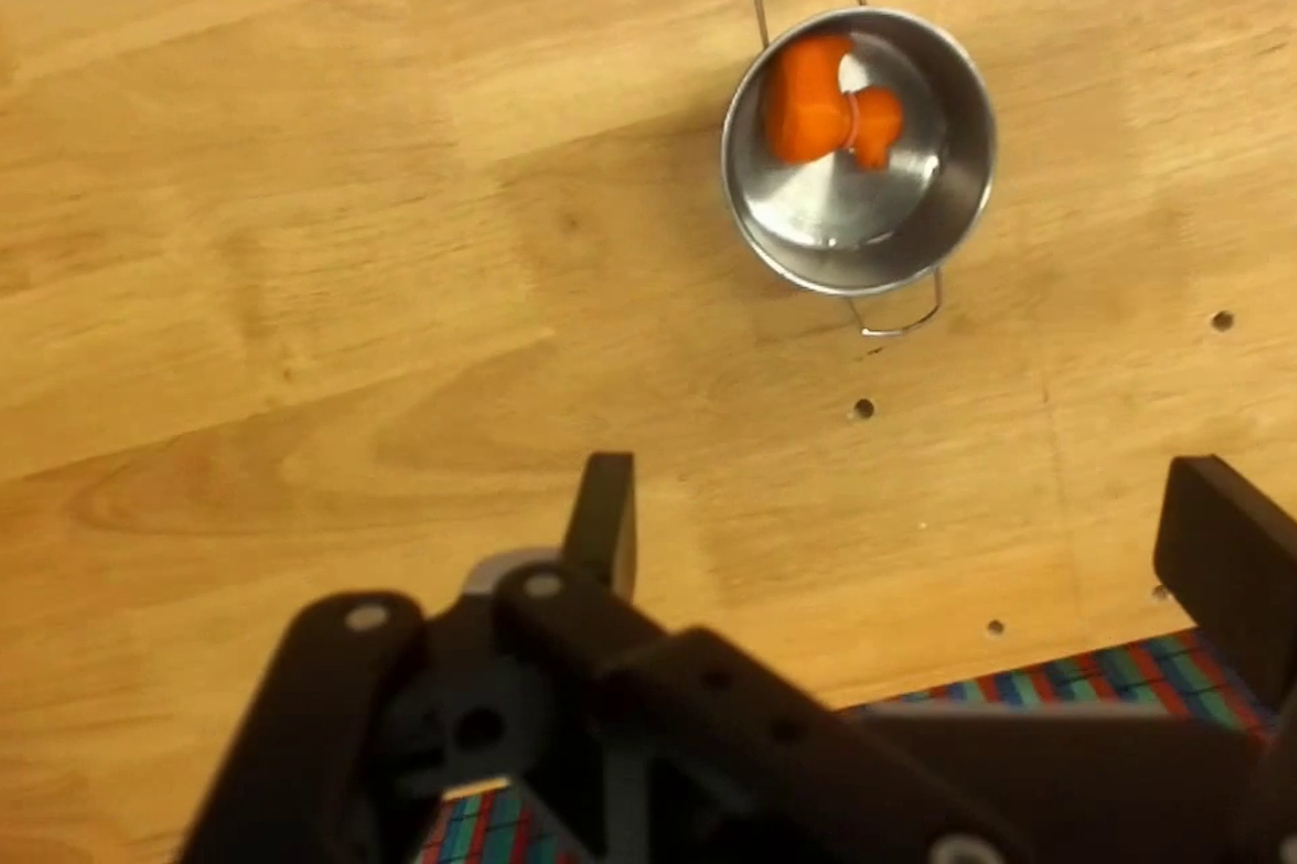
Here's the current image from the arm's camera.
Input: Should the operator aim the camera further left or right to push the cup out of the frame sooner?
Output: left
Input: The cup should sit in the middle of the final image. Adding canvas is not allowed, only trimming: which side, right or left?
Output: left
